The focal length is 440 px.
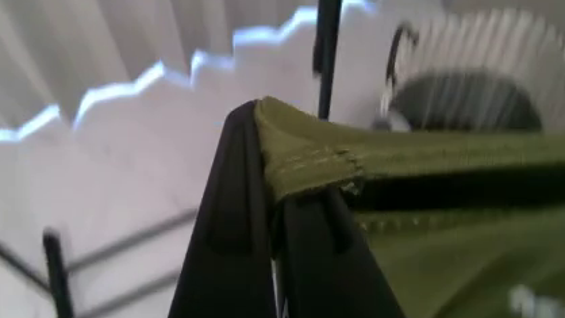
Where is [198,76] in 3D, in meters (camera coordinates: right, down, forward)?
(-0.298, -0.291, 1.514)

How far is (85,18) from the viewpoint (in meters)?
1.20

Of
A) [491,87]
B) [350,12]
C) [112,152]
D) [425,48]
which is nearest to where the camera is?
[425,48]

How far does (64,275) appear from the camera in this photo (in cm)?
108.3

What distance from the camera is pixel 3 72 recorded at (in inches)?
46.92

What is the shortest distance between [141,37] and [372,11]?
0.90m

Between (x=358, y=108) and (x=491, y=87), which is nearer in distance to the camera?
(x=491, y=87)

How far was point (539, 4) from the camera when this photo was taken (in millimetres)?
1443

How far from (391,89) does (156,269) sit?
718 millimetres

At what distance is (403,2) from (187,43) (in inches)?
35.03

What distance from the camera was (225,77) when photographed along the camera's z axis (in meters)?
1.51

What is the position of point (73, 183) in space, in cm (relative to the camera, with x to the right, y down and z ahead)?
(-62.7, 7.6, 125.4)

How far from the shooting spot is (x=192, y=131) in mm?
1372

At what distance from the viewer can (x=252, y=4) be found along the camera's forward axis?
149.5 centimetres

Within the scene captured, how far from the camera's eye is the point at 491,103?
1133 mm

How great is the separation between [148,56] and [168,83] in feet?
0.39

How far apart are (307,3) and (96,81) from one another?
2.692ft

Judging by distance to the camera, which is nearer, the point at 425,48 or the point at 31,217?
the point at 425,48

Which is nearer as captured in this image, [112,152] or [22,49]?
[22,49]

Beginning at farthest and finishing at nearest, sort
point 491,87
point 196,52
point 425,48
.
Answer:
point 196,52
point 491,87
point 425,48

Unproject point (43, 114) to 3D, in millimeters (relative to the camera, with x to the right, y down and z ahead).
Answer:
(-796, -146, 1366)

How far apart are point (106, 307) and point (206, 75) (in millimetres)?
829

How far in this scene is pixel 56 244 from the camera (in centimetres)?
112.4
